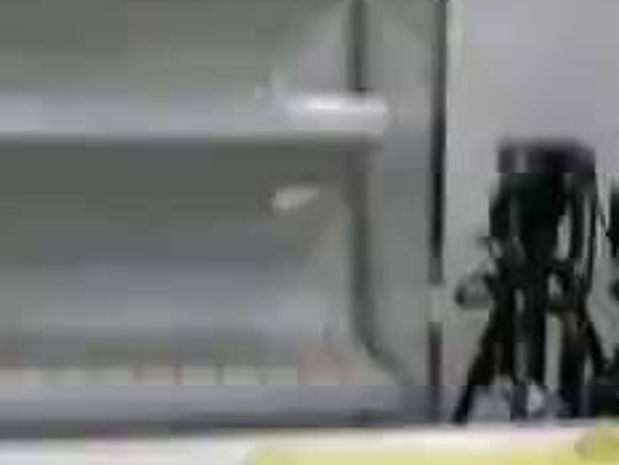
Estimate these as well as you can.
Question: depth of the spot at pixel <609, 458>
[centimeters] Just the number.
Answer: 67.3

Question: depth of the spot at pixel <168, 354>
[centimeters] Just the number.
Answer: 135.8

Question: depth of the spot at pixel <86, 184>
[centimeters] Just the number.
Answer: 150.8

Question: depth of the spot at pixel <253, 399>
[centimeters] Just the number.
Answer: 114.7

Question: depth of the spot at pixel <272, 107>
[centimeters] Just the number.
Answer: 118.9

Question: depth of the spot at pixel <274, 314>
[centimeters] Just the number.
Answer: 155.8

